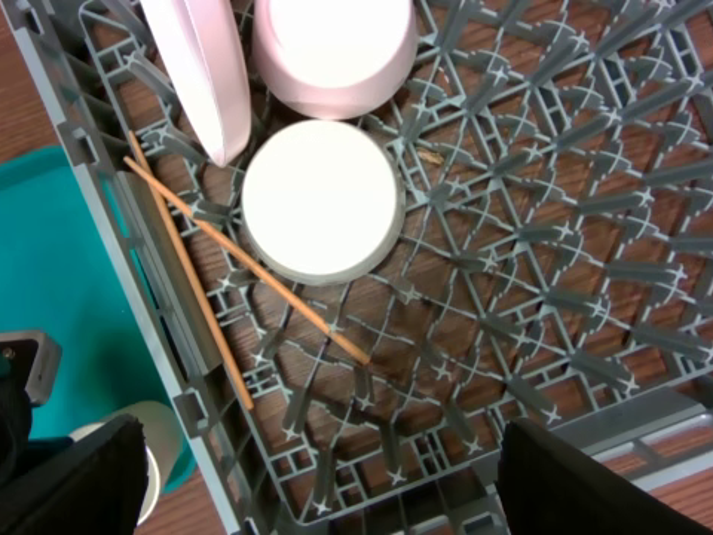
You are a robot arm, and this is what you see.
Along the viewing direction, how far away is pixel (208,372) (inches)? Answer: ~13.5 inches
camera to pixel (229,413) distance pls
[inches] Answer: ~14.1 inches
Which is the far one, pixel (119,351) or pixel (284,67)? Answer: Pixel (119,351)
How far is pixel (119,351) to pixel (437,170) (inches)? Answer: ~11.9 inches
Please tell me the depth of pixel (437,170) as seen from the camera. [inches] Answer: ~15.2 inches
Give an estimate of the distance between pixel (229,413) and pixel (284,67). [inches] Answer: ~9.8 inches
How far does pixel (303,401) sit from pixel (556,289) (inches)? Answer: ~8.3 inches
